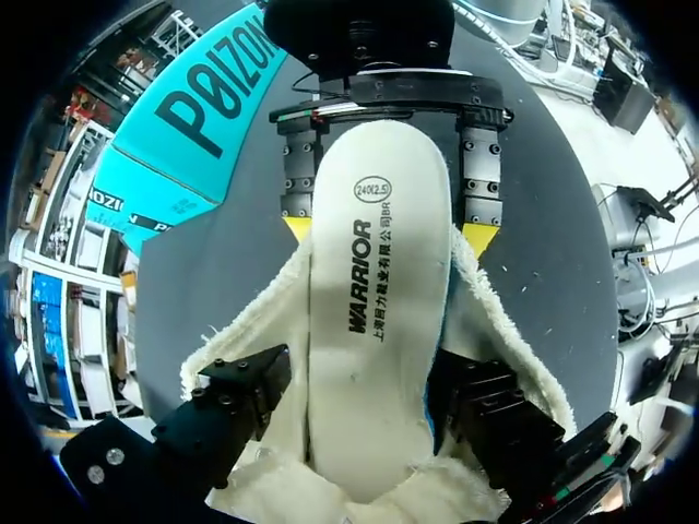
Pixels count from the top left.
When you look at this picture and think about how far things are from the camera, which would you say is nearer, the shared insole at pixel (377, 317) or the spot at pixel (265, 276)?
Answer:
The shared insole at pixel (377, 317) is the nearer one.
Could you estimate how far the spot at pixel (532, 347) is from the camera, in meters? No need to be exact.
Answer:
It's about 0.11 m away.
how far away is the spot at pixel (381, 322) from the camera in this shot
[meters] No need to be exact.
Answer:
The camera is 0.09 m from the spot at pixel (381, 322).
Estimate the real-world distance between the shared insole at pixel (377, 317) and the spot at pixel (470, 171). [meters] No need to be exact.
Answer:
About 0.08 m, straight-line.
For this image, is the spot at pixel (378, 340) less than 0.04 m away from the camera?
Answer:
no
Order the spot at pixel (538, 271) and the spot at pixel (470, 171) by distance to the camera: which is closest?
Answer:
The nearer one is the spot at pixel (470, 171).
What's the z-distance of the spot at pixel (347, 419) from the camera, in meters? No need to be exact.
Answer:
Estimated at 0.09 m.
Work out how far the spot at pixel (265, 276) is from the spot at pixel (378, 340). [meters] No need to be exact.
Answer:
Close to 0.13 m.
